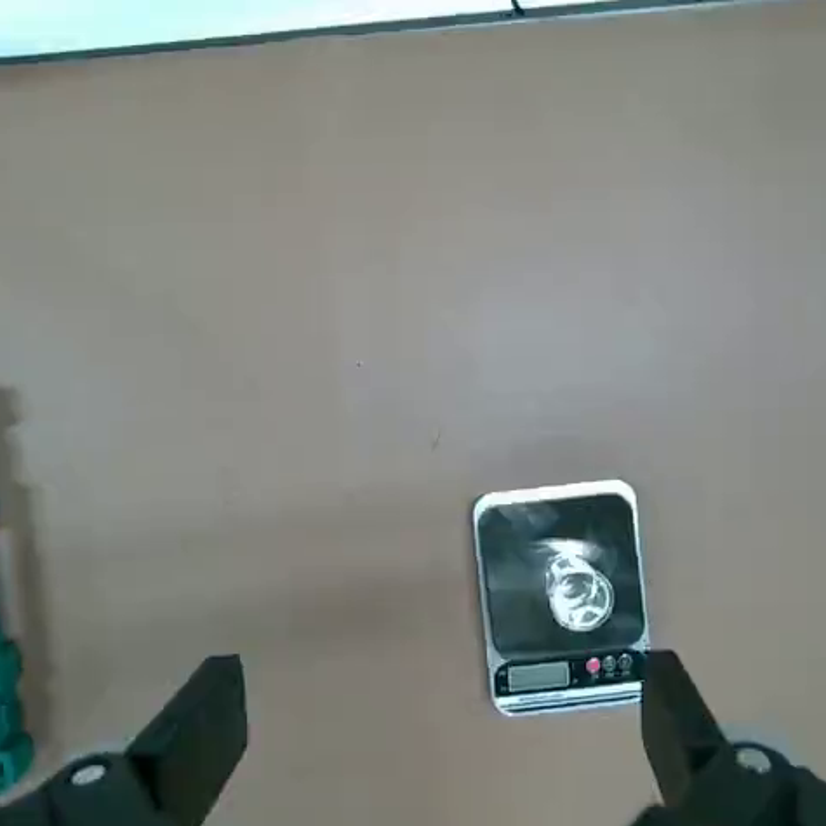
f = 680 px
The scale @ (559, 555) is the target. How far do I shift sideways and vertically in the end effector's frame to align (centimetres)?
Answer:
7 centimetres to the right and 11 centimetres down.
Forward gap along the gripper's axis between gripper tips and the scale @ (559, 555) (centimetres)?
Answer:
43 centimetres.
